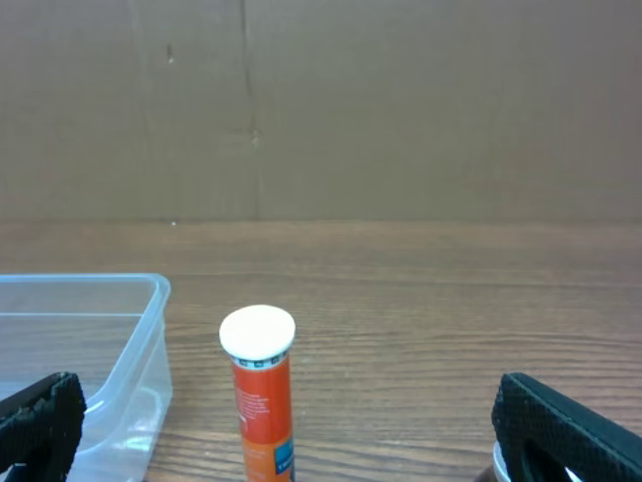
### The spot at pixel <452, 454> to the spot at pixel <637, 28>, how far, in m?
0.518

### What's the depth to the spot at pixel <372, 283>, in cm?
48.5

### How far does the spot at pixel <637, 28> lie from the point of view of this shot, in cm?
52.0

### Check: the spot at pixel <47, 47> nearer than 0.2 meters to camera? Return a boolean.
false

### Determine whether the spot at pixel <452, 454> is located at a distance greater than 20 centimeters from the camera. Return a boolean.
true

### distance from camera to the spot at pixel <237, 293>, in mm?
465

